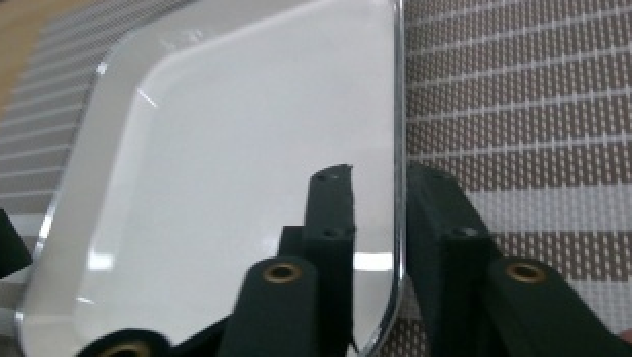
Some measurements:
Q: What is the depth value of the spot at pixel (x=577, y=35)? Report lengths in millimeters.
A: 115 mm
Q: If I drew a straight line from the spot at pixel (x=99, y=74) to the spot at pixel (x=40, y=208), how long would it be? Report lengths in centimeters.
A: 7.1 cm
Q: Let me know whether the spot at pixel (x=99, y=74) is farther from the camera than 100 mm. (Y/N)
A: Y
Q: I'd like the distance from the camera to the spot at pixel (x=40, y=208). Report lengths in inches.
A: 8.5 in
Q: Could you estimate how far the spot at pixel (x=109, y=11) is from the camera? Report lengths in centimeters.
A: 26.2 cm
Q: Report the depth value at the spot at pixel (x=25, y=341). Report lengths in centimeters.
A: 15.7 cm
